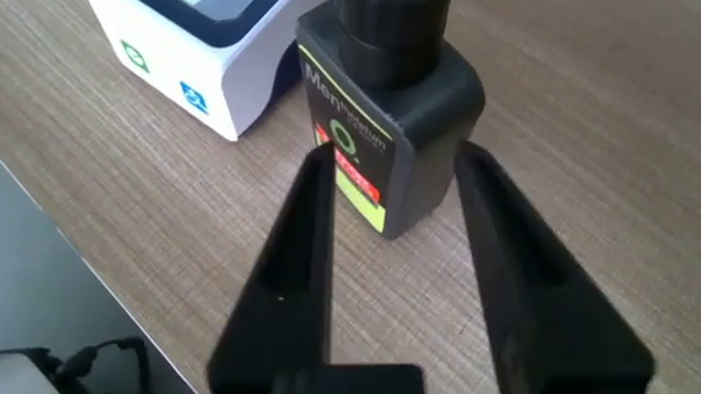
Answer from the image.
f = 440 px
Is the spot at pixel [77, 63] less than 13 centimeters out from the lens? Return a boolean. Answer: False
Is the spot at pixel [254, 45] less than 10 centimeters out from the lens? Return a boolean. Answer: False
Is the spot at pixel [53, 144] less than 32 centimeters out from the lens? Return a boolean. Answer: True
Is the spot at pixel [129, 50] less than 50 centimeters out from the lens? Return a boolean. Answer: True
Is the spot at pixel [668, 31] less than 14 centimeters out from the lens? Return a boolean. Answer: False
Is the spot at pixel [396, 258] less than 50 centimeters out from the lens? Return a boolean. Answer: True
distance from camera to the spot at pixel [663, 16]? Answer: 27.7 centimeters
